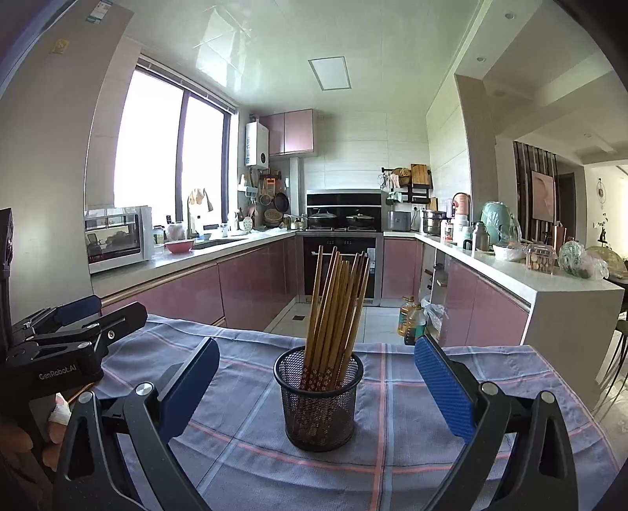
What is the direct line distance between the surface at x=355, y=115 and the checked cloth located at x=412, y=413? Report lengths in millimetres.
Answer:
3194
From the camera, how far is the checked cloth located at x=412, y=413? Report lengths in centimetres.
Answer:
25
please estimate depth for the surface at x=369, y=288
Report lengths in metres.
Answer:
2.48
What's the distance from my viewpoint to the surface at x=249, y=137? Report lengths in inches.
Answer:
91
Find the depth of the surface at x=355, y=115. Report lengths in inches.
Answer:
101
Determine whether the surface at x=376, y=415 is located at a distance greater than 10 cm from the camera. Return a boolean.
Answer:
True
